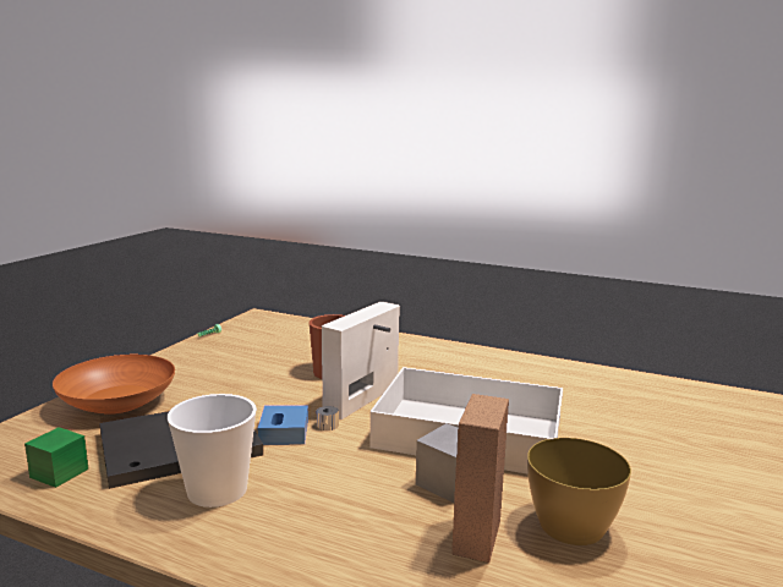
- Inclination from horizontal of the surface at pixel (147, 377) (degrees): 38
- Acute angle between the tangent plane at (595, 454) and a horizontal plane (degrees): 84
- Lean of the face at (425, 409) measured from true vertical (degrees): 90
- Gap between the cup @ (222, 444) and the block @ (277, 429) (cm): 6.6
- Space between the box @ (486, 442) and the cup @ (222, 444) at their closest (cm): 21.6
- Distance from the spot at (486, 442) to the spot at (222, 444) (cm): 26.1
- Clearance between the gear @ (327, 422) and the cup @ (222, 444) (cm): 13.3
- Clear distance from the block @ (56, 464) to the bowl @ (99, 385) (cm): 7.4
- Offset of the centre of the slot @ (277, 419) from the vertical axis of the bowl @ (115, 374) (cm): 24.7
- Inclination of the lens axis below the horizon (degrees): 16
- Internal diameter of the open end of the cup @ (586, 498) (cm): 9.4
